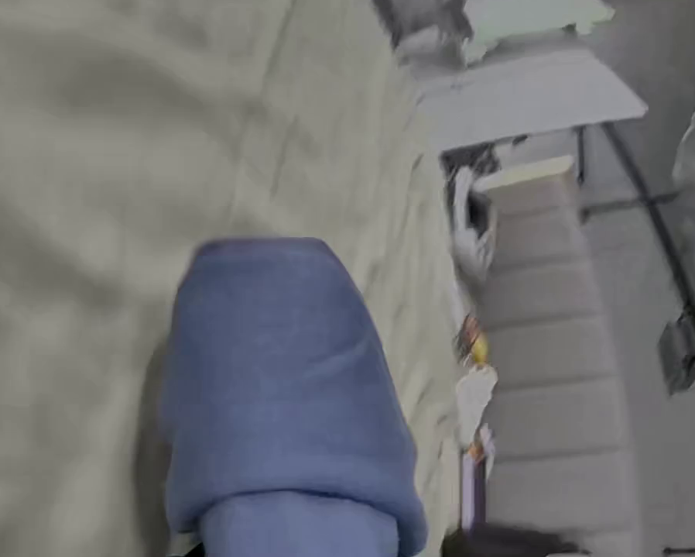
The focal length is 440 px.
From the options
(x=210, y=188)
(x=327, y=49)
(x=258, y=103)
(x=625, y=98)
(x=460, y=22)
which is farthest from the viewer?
(x=460, y=22)

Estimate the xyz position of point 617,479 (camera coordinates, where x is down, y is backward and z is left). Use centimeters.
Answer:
(38.2, -73.9, -57.4)

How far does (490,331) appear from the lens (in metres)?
1.032

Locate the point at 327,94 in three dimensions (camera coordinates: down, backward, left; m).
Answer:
(-0.162, -0.369, 0.014)

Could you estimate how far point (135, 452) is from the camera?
115 mm

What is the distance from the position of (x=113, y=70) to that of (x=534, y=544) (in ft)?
2.081

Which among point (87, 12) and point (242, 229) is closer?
point (87, 12)

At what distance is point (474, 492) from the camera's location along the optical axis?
28.87 inches

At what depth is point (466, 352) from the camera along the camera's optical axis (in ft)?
2.789

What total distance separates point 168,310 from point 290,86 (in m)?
0.210

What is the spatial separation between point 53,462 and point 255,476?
0.179 ft

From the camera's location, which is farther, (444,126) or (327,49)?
(444,126)

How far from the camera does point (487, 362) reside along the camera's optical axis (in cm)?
99.1

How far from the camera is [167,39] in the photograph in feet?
0.554

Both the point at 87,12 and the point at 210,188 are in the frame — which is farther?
the point at 210,188

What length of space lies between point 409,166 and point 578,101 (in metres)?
2.726

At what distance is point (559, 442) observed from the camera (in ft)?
2.709

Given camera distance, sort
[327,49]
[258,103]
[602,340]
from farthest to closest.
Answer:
[602,340] → [327,49] → [258,103]

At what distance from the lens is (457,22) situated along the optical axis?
10.972 feet

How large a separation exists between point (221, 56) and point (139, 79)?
0.242ft

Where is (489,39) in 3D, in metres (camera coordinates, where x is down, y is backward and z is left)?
(-2.087, -3.386, -1.237)

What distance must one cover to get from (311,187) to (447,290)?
0.555m

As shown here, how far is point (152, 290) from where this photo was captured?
0.138 metres
